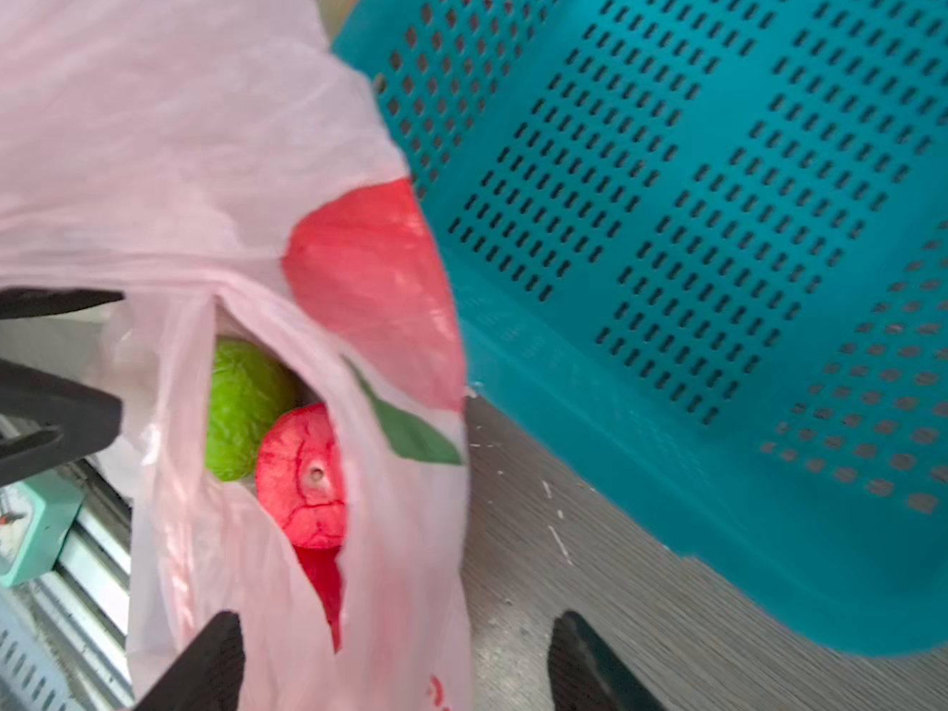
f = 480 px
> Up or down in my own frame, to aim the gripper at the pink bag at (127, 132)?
In the tool frame, pointing straight at the pink bag at (127, 132) requires the gripper to move up.
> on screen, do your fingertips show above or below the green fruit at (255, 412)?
The fingertips appear below the green fruit at (255, 412) in the image.
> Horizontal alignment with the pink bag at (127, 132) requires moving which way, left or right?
The pink bag at (127, 132) is positioned to the gripper's left.
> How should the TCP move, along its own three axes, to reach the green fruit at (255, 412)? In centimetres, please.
In the end effector's own frame, reaching the green fruit at (255, 412) takes a move of 8.2 cm left, 4.4 cm down and 14.4 cm forward.
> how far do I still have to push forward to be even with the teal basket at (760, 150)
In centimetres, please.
Along where the gripper points, the separation between its tips and the teal basket at (760, 150) is 18.3 cm.
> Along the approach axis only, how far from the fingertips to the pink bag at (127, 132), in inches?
Depth-wise, along the approach, the pink bag at (127, 132) lies in front of the fingers by 0.9 in.
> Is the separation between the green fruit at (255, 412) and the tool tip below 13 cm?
Nope
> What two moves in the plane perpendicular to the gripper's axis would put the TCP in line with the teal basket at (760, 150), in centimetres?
Aligning the claw with the teal basket at (760, 150) in gripper coordinates takes 16.3 cm right and 6.9 cm up.
